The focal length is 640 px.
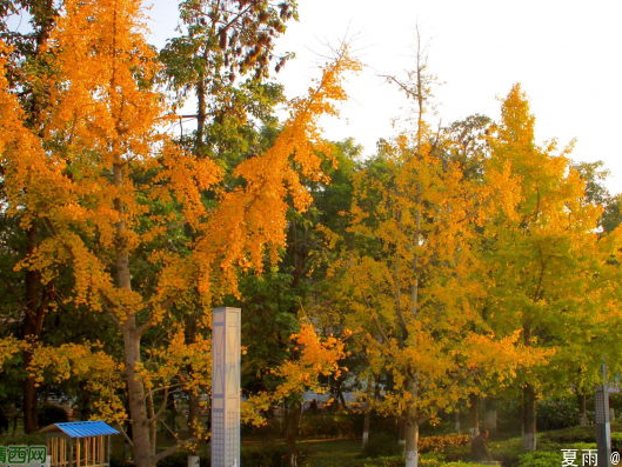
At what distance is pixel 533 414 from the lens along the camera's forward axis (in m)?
15.2

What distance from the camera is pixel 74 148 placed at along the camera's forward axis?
890cm

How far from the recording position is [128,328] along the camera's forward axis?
917cm

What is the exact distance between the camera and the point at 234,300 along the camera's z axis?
51.0ft

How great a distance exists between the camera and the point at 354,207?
12913 millimetres

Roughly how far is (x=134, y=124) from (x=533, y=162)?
877cm

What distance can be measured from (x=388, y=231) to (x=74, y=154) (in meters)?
6.29

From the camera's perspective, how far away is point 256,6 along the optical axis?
15892mm

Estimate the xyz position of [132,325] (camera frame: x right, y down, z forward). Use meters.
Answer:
(-2.54, 1.30, 9.21)

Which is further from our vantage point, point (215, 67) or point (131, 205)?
point (215, 67)

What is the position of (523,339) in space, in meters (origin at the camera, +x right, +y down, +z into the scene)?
(4.87, 2.42, 14.65)

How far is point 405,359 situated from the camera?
11.9 metres

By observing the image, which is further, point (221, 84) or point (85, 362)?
point (221, 84)

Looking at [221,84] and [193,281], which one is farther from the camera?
[221,84]

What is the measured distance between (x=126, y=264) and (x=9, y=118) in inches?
102

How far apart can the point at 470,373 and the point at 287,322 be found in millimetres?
5441

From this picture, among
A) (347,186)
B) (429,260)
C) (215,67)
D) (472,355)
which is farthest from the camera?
(347,186)

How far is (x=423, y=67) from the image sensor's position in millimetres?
13274

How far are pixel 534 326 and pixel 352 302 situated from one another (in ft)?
14.9

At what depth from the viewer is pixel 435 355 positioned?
1209cm

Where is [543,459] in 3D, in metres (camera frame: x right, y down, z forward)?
(4.68, 4.54, 12.92)

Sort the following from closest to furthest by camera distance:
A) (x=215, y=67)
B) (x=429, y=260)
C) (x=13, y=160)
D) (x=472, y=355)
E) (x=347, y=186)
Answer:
(x=13, y=160), (x=472, y=355), (x=429, y=260), (x=215, y=67), (x=347, y=186)

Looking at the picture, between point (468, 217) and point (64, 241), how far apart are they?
24.2 ft
